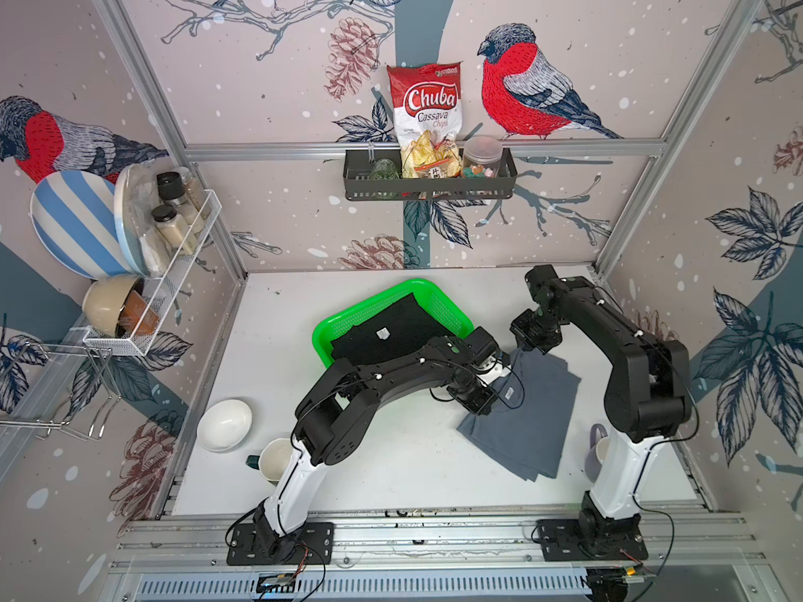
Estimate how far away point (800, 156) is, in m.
0.65
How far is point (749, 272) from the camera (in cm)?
73.9
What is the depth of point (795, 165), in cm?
65.4
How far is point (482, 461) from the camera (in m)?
0.85
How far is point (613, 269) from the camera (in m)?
1.24
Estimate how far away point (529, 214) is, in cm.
115.9
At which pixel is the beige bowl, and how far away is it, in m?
(103, 302), 0.608 m
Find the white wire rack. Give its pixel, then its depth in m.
(192, 236), 0.824 m
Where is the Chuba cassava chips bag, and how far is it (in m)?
(428, 110), 0.807 m
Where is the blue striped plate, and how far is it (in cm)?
(73, 213), 65.6 cm
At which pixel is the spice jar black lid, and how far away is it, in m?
(170, 184), 0.799 m
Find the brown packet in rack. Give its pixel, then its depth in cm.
(141, 318), 65.6 cm
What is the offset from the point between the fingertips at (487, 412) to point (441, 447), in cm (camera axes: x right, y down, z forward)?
-10.4, 8.0, -0.1
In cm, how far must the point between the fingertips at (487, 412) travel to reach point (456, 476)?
15.4
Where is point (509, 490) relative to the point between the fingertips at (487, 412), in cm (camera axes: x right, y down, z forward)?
3.4, 14.9, -5.7
